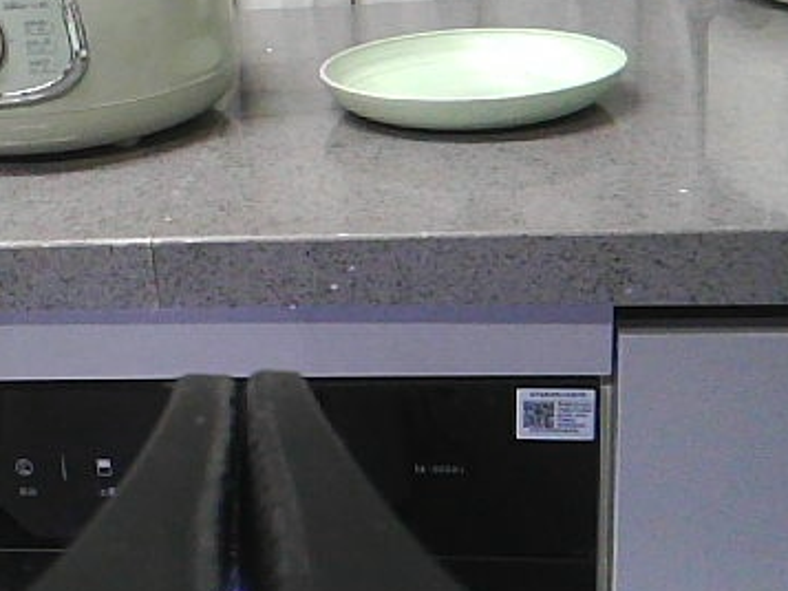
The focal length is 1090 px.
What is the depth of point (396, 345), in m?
0.567
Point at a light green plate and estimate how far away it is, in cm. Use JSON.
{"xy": [460, 78], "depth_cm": 77.2}
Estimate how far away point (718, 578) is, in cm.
58.5
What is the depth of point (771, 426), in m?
0.549
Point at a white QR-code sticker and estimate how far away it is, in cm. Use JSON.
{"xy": [548, 413], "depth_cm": 57.0}
